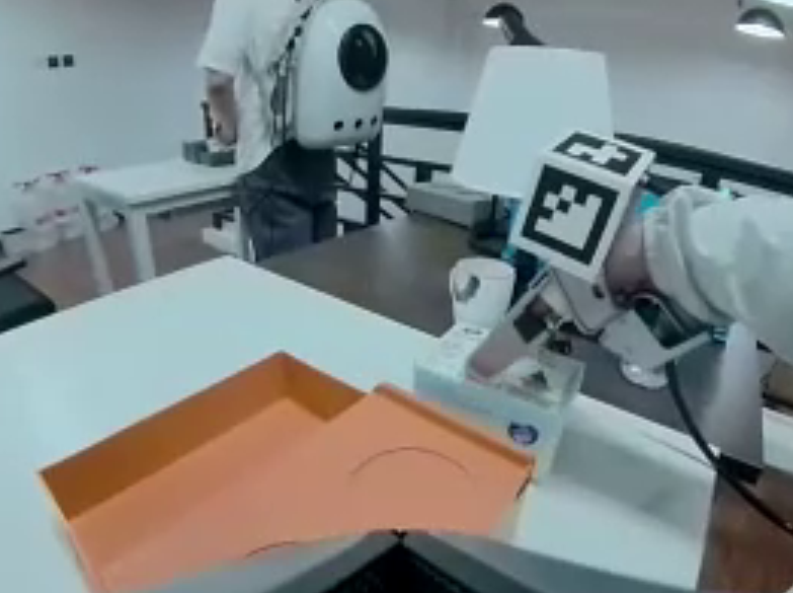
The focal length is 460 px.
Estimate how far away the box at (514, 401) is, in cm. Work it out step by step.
True span ~ 13.2 cm
Edge pixels: (417, 365), (567, 421)
Span in the image = sqrt((567 - 417)**2 + (421 - 365)**2) = 160 px
Depth = focal length * true span / span in the image = 460 * 13.2 / 160 = 38.0 cm
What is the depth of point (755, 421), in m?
0.421
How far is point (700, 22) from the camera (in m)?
3.061
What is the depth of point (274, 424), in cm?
42.3
